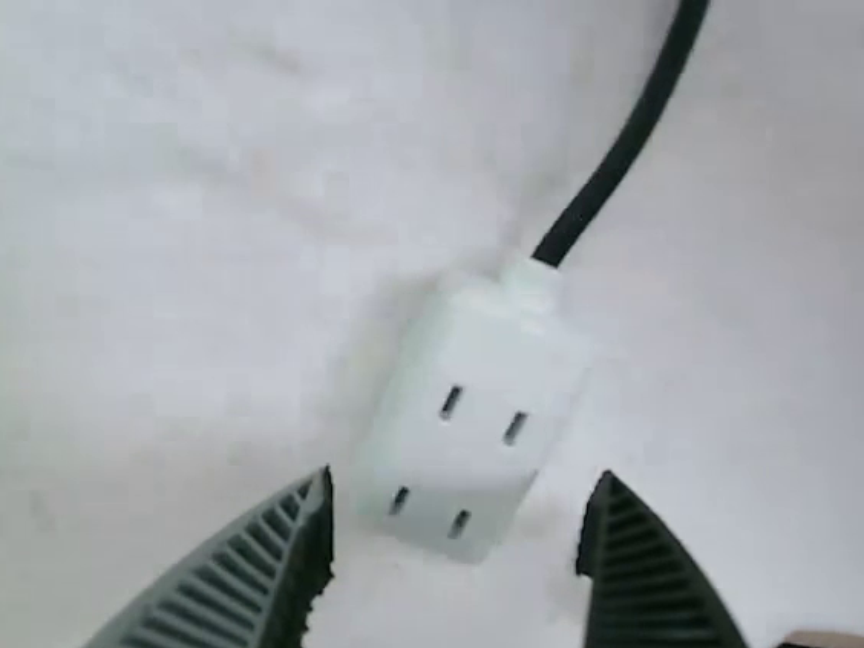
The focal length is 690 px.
The true length of the white outlet block at (474, 409), not its pixel size, is 2.2 inches.
To grasp the white outlet block at (474, 409), the gripper must open about 1.2 inches.
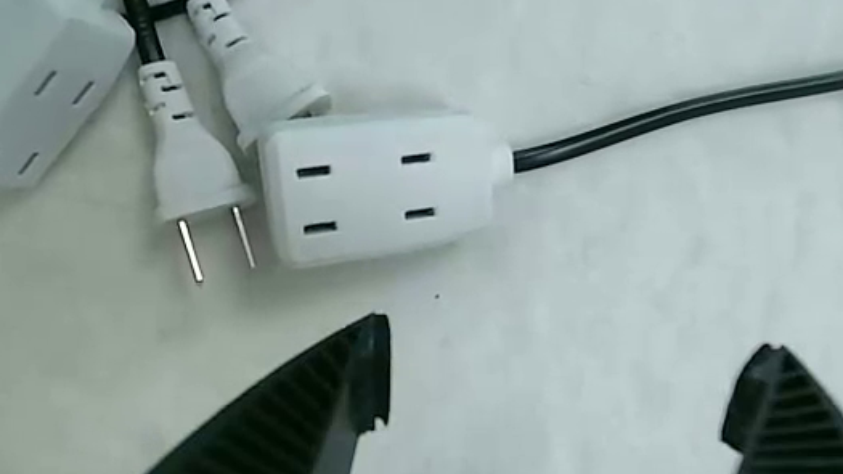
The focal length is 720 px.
The true length of the white plug at (360, 187), not its pixel size, is 2.3 inches.
To grasp the white plug at (360, 187), the gripper must open about 1.2 inches.
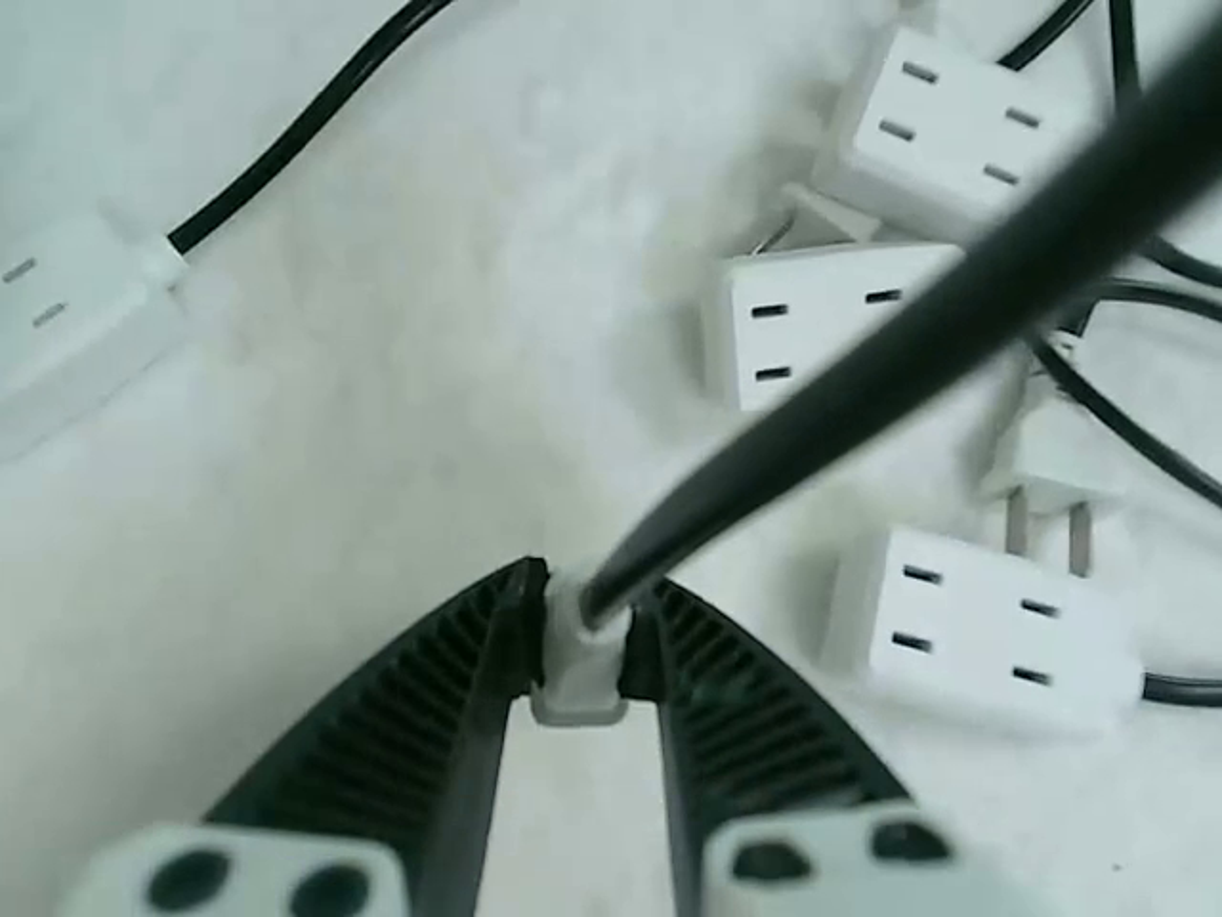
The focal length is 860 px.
To grasp the small white plug at (944, 625), the gripper must open about 1.2 inches.
